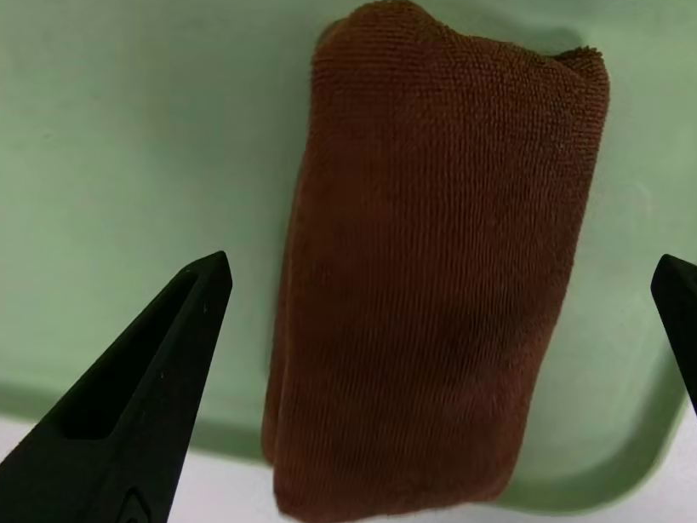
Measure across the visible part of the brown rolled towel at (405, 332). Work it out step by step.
Actual size ≈ 12.9 cm
Opposite edges: (364, 518), (471, 37)
Apparent size = √((471 − 364)² + (518 − 37)²) = 493 px
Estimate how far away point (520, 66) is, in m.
0.12
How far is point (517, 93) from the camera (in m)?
0.12
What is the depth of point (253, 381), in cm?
20.2
